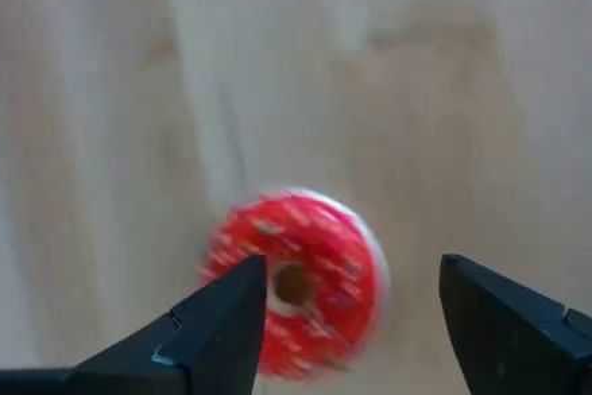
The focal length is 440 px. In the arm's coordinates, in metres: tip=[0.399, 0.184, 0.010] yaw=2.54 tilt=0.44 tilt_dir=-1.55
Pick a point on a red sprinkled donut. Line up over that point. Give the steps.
Red sprinkled donut: at (294, 285)
Spot straight below the gripper: (364, 281)
Error right in the image ≈ -0.017 m
Error up in the image ≈ -0.001 m
Image right, in the arm's axes = (cos(yaw), sin(yaw)) = (cos(2.54), sin(2.54)) = (-0.824, 0.566)
Image up, in the arm's axes = (-sin(yaw), cos(yaw)) = (-0.566, -0.824)
Move = error right × image right + error up × image up = -0.017 × (-0.824, 0.566) + (-0.001) × (-0.566, -0.824) = (0.015, -0.009) m
Target = tip + move = (0.399, 0.184) + (0.015, -0.009) = (0.414, 0.175) m
Distance to move = √(0.015² + (-0.009)²) = 0.017 m
Already lined up (within 0.02 m)? 0.017 < 0.02, so yes
